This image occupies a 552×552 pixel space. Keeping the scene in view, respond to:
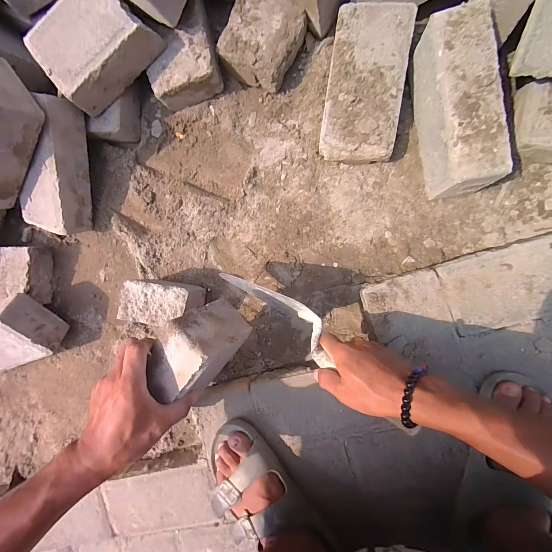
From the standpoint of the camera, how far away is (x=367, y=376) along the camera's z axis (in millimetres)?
301

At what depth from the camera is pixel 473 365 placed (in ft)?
1.357

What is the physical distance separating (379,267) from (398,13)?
352mm

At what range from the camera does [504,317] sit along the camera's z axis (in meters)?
0.406

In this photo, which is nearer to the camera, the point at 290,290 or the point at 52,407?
the point at 290,290

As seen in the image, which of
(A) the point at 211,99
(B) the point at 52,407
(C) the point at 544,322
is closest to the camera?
(C) the point at 544,322

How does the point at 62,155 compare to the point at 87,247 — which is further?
the point at 87,247

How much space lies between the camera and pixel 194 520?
1.530ft

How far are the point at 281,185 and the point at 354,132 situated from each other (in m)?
0.138

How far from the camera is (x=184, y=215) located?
52.1 centimetres

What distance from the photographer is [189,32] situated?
0.441m

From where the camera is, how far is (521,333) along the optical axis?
16.10 inches

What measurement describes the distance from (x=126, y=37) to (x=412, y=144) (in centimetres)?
43.4

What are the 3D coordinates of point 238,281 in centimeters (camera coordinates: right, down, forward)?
(-5.8, 0.9, 43.8)

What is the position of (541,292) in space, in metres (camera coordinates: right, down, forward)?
(0.346, 0.023, 0.399)

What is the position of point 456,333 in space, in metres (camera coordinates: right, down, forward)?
(0.250, 0.081, 0.419)

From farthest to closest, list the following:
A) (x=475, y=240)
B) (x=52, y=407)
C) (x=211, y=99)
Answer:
(x=52, y=407) > (x=211, y=99) > (x=475, y=240)

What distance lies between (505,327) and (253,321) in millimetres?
366

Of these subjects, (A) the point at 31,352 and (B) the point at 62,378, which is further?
(B) the point at 62,378

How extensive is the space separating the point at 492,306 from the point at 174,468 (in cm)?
54.5

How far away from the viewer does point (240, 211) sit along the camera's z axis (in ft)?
1.676

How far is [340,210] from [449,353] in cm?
26.7

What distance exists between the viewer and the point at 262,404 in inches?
17.88
